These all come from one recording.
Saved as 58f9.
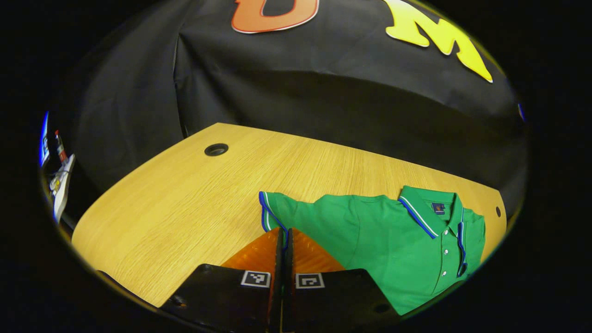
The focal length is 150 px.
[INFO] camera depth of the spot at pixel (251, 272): 5.6 centimeters
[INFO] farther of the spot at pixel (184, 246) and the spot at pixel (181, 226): the spot at pixel (181, 226)
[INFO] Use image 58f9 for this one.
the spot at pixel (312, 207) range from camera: 20.5 centimeters
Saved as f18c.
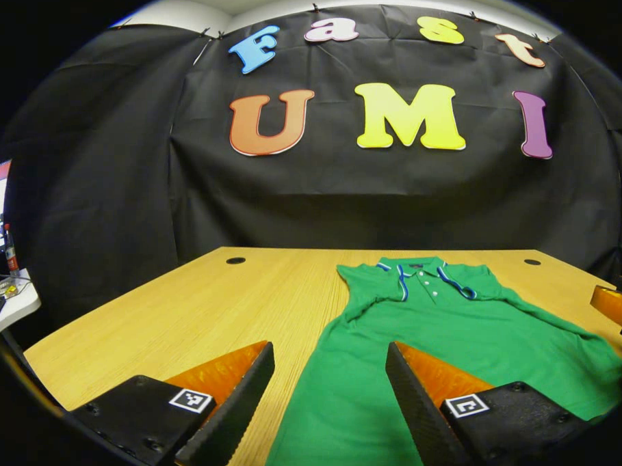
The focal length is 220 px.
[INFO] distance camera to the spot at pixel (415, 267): 45.9 centimeters
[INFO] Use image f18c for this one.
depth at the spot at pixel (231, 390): 6.5 centimeters
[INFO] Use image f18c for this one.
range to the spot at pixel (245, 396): 6.6 centimeters
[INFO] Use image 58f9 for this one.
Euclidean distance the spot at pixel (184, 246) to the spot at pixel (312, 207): 20.4 centimeters
